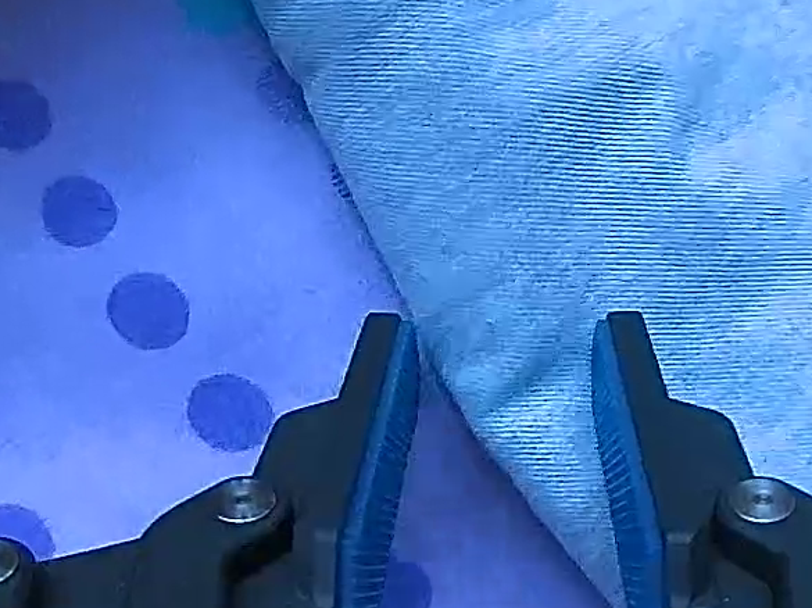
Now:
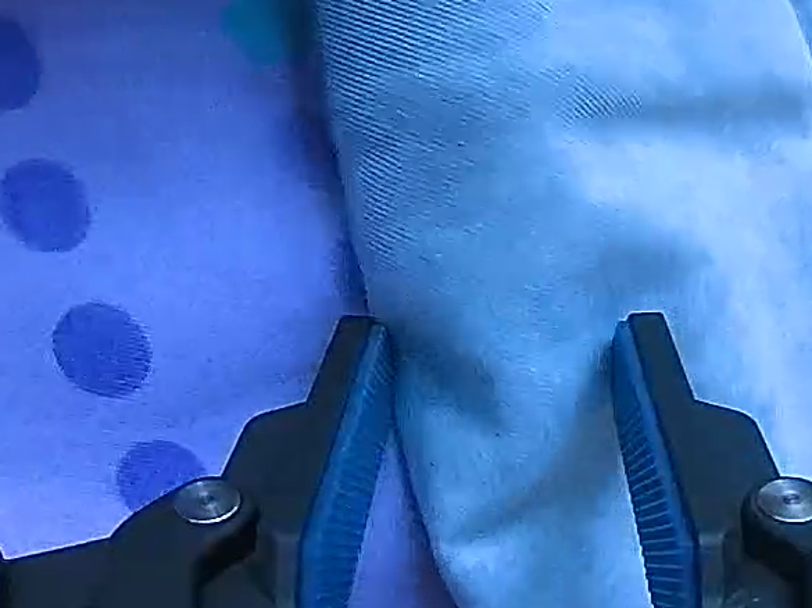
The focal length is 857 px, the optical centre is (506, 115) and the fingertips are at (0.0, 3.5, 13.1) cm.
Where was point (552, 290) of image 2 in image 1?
[491, 148]
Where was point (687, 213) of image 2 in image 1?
[648, 30]
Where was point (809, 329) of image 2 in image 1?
out of view
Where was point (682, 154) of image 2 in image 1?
out of view
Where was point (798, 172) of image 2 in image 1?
out of view
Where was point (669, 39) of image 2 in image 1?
out of view
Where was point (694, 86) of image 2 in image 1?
out of view
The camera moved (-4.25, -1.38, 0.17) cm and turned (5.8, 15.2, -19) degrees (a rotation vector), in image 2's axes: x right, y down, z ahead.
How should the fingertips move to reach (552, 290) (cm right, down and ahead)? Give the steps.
Match in image 1: (491, 148)
Lens distortion: small
Without the rotation = (491, 148) rotated by (-5.8, -15.2, 19) degrees = (234, 192)
Disparity in x = 234 - 552 = -318 px
Pixels from centre = 234 - 506 = -272 px
Depth = (focal length * move right - pixels from centre * move ahead) / disparity = (857 * (-4.25) - (-272) * 0.17) / (-318) = (-3642.25 - (-46.24)) / (-318) = -3596.01 / (-318) = 11.3 cm
Right of the camera = (x - centre x) * depth / focal length = (552 - 506) * 11.3 / 857 = 0.6 cm
Down from the camera = (y - centre y) * depth / focal length = (290 - 115) * 11.3 / 857 = 2.3 cm
Offset = (right, down, depth) - fingertips = (0.6, 2.3, 11.3) - (0.0, 3.5, 13.1) = (0.6, -1.2, -1.8) cm
Is that point where the fingertips would close? maybe
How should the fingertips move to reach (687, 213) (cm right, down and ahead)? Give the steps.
Match in image 1: (648, 30)
Lens distortion: small
Without the rotation = (648, 30) rotated by (-5.8, -15.2, 19) degrees = (428, 129)
Disparity in x = 428 - 687 = -259 px
Pixels from centre = 428 - 506 = -78 px
Depth = (focal length * move right - pixels from centre * move ahead) / disparity = (857 * (-4.25) - (-78) * 0.17) / (-259) = (-3642.25 - (-13.26)) / (-259) = -3628.99 / (-259) = 14.0 cm
Right of the camera = (x - centre x) * depth / focal length = (687 - 506) * 14.0 / 857 = 3.0 cm
Down from the camera = (y - centre y) * depth / focal length = (213 - 115) * 14.0 / 857 = 1.6 cm
Offset = (right, down, depth) - fingertips = (3.0, 1.6, 14.0) - (0.0, 3.5, 13.1) = (3.0, -1.9, 0.9) cm
Is that point where the fingertips would close? maybe
